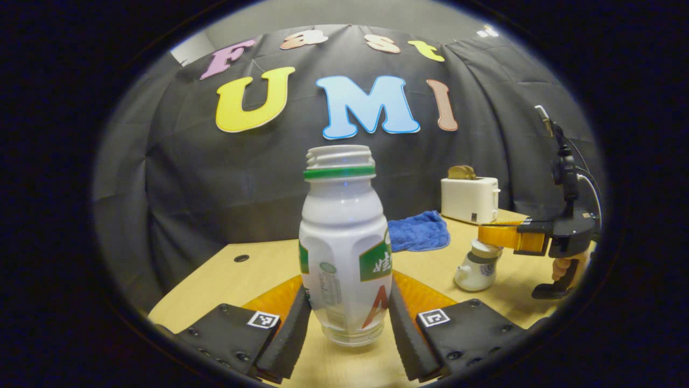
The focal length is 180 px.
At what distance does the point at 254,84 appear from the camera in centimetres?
45.5

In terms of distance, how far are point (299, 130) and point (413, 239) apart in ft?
1.698

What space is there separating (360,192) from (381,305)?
8.9 centimetres

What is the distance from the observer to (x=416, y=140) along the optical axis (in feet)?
1.900

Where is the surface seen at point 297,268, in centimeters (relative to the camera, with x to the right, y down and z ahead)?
(-12.1, 21.3, 39.7)

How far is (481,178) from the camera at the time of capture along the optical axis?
0.508m

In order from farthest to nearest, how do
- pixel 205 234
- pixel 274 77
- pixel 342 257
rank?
pixel 205 234
pixel 274 77
pixel 342 257

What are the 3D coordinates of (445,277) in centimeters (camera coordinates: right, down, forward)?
(20.7, 18.7, 26.3)

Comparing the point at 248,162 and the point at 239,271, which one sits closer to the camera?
the point at 239,271

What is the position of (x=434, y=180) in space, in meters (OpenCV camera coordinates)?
(0.362, -0.070, 0.615)

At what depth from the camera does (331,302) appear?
8.5cm

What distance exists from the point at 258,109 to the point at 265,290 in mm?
622

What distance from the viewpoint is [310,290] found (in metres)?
0.093

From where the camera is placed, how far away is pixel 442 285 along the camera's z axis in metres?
0.242

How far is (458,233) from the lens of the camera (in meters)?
0.434

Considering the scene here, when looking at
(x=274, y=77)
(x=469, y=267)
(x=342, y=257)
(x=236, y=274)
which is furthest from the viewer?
(x=274, y=77)

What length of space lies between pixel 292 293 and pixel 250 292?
0.308m

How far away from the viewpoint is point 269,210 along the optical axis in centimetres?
54.6

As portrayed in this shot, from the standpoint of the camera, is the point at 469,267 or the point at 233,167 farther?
the point at 233,167

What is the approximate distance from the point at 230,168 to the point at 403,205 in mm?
657

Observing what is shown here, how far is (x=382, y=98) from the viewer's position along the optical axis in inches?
20.50

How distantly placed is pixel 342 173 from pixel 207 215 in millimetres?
723
